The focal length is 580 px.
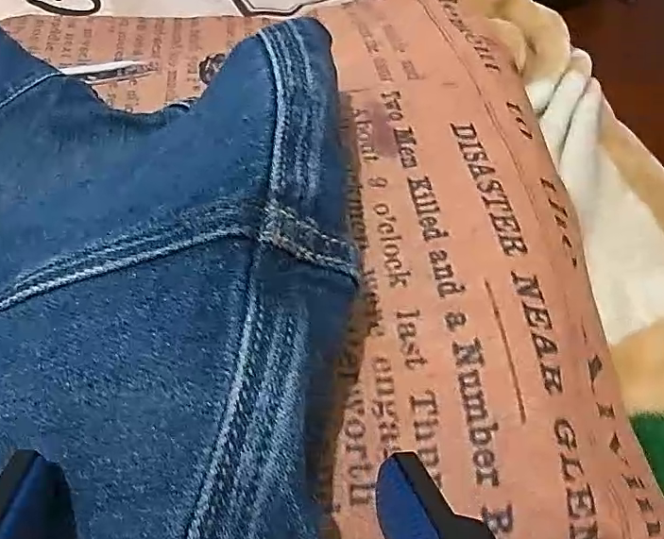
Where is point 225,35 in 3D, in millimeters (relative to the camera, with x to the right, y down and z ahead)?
(-58, -141, 323)

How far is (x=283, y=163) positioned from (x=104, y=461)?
0.08 m

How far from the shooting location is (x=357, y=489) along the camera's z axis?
118 mm

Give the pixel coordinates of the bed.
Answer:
(539,223)

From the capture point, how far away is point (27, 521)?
0.08 meters

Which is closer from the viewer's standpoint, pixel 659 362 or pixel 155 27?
pixel 659 362

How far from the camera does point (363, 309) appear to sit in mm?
151

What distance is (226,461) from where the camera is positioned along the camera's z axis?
10.5cm

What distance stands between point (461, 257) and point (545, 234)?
0.03 m

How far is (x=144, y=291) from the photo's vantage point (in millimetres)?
127

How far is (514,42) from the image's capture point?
0.28 metres

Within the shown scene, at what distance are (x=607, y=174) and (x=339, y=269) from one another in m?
0.16

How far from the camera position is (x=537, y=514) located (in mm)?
115

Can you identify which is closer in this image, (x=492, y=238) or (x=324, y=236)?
(x=324, y=236)

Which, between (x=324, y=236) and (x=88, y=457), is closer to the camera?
(x=88, y=457)

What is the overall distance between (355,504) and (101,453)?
54 millimetres

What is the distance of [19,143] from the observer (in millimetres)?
227

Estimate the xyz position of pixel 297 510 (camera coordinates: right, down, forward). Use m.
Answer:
(-0.005, 0.047, 0.107)
